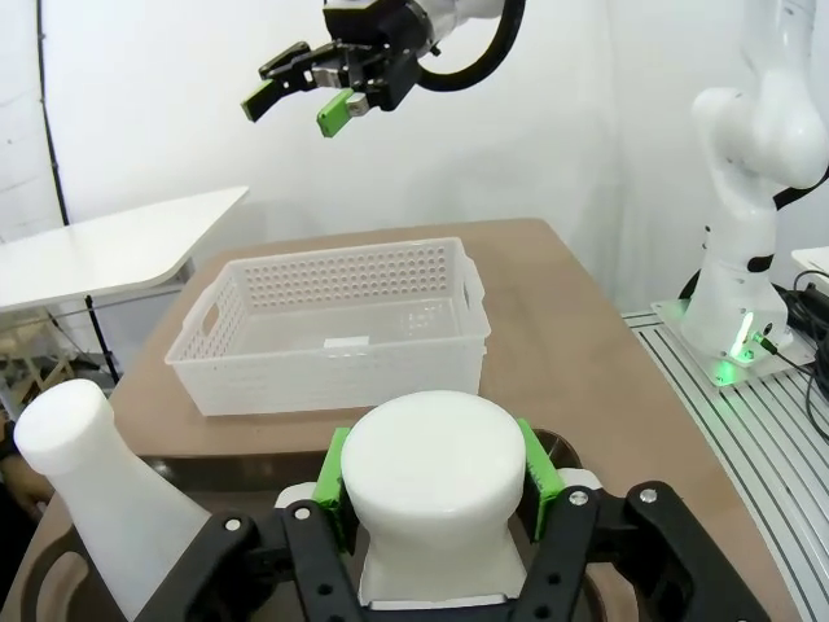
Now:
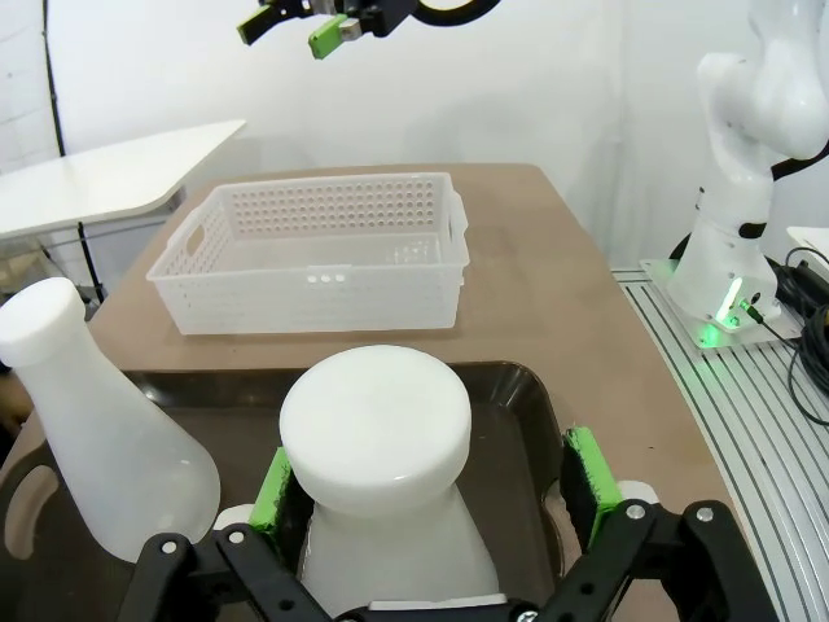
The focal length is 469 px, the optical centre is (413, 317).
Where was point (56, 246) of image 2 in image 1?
[64, 316]
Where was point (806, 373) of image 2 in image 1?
[823, 397]
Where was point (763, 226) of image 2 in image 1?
[770, 257]
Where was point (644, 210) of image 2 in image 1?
[648, 248]
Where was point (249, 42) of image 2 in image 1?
[254, 118]
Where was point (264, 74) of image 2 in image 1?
[264, 139]
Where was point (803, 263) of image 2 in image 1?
[811, 286]
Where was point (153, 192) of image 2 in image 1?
[161, 265]
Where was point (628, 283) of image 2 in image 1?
[641, 327]
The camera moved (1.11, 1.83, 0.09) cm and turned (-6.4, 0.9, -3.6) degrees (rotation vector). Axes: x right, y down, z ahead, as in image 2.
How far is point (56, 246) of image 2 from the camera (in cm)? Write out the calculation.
In image 1: (64, 316)
Lens distortion: too large to triangulate
Depth ≈ 161.0 cm
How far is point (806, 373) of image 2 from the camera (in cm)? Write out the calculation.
In image 1: (823, 397)
Lens distortion: too large to triangulate
Depth ≈ 54.4 cm
